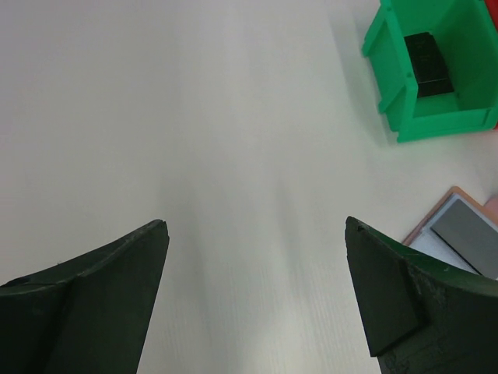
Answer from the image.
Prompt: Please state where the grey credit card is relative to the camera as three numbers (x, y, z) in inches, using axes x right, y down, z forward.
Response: (9.9, 2.3, 13.7)

